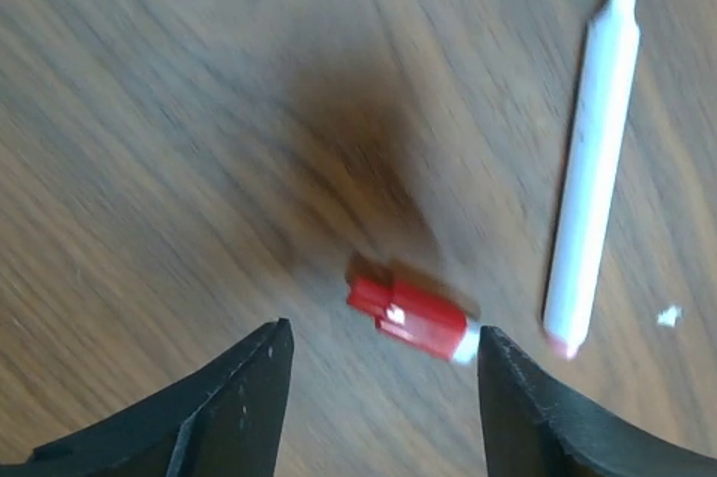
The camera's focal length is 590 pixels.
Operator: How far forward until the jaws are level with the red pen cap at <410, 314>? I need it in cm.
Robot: 1.4 cm
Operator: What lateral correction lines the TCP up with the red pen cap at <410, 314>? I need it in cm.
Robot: right: 0.7 cm
